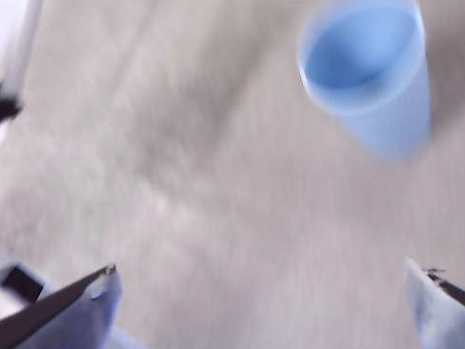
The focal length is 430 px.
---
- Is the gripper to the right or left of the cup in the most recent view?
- Left.
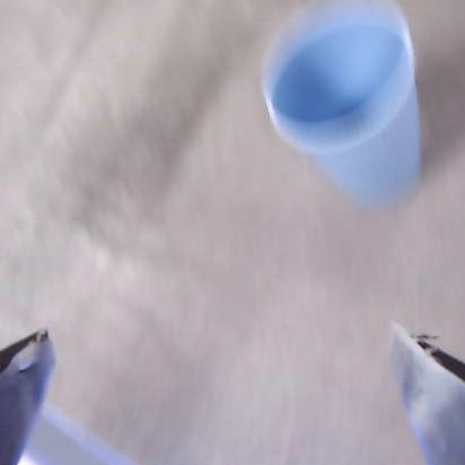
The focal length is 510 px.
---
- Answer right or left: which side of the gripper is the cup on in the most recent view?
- Right.
